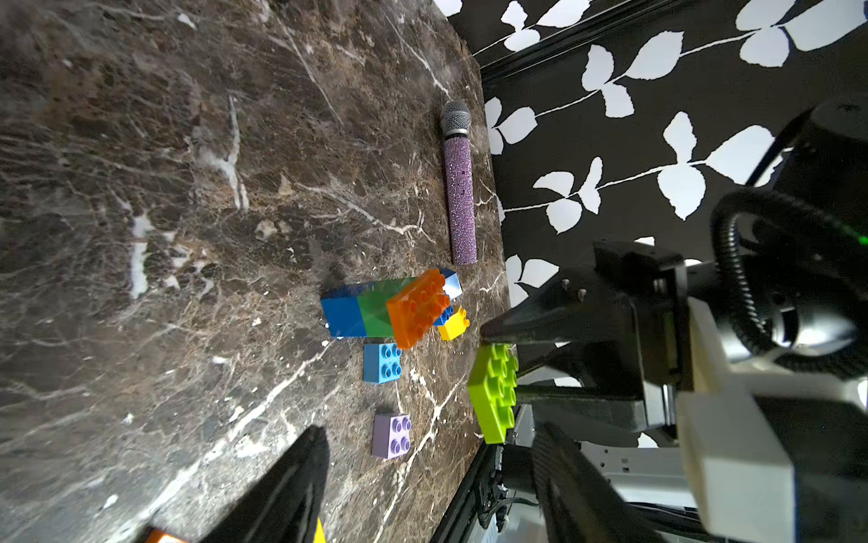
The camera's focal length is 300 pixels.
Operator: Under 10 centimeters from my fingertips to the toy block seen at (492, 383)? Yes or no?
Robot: yes
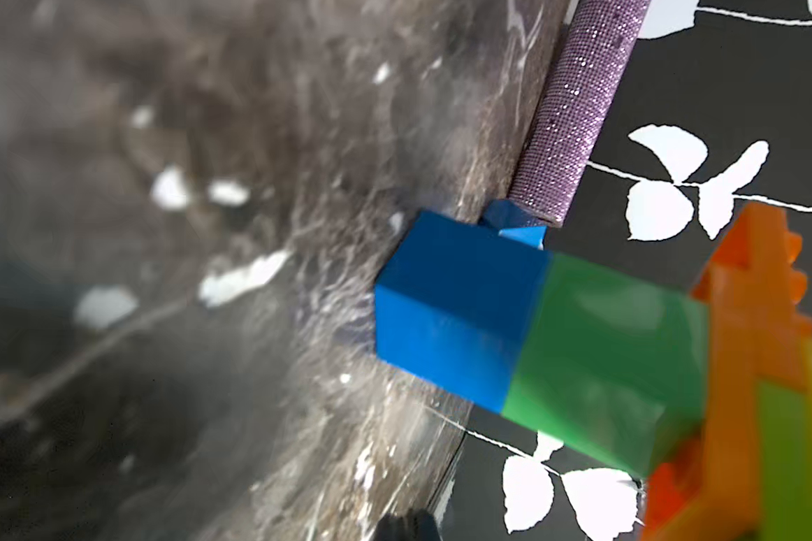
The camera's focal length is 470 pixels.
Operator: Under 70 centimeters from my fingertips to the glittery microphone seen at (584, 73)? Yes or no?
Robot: yes
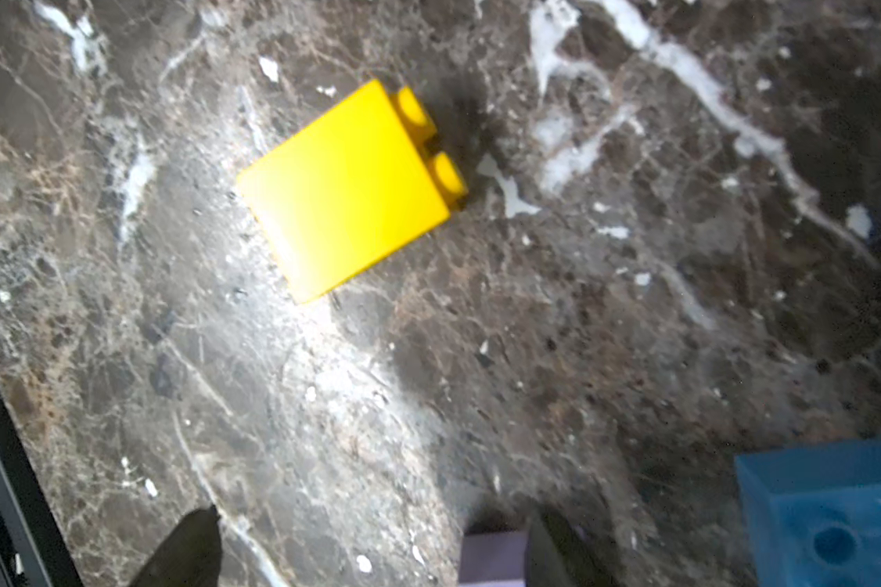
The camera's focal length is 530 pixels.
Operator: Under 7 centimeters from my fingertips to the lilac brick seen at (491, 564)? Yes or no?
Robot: yes
